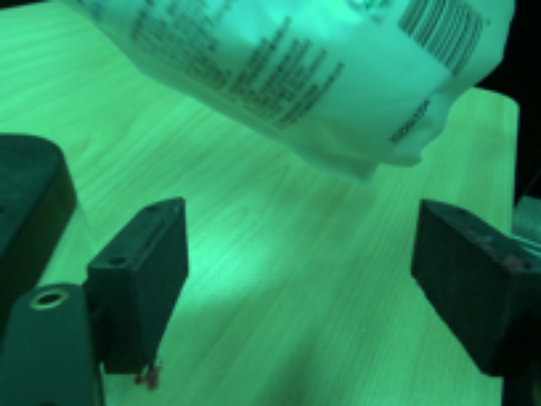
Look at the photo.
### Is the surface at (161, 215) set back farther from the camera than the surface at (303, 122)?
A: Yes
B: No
B: No

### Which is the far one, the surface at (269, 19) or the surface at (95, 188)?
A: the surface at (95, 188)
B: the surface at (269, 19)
A: the surface at (95, 188)

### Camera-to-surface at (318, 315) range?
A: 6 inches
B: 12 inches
A: 6 inches

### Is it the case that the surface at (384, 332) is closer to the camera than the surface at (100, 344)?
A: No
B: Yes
A: No

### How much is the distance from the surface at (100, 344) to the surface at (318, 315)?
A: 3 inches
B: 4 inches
B: 4 inches

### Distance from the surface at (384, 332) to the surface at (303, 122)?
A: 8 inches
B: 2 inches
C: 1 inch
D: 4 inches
D: 4 inches

